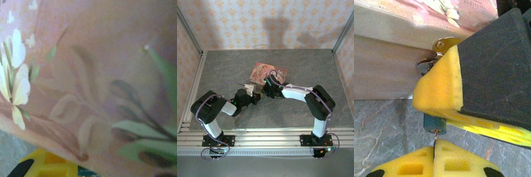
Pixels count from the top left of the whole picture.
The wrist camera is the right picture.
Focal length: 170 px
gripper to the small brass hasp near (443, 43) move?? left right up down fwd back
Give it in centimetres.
0.4 centimeters right, 5.4 centimeters up and 2.5 centimeters forward in the gripper frame.

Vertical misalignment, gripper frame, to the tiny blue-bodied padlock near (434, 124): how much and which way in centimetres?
Offset is 1.5 centimeters up.

